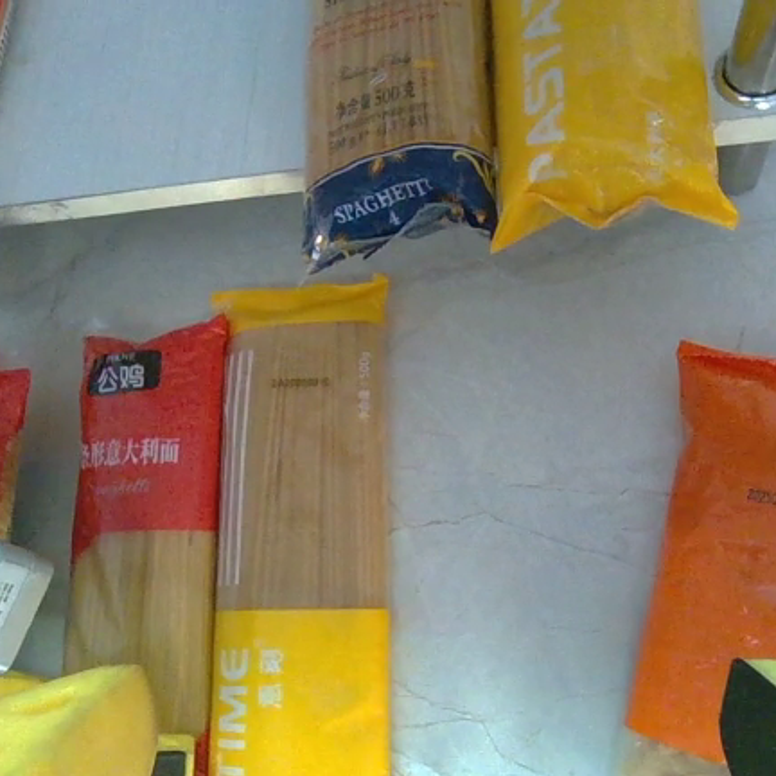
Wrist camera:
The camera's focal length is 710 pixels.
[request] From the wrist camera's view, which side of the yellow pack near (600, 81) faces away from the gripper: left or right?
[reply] right
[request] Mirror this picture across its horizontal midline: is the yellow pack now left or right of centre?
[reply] right
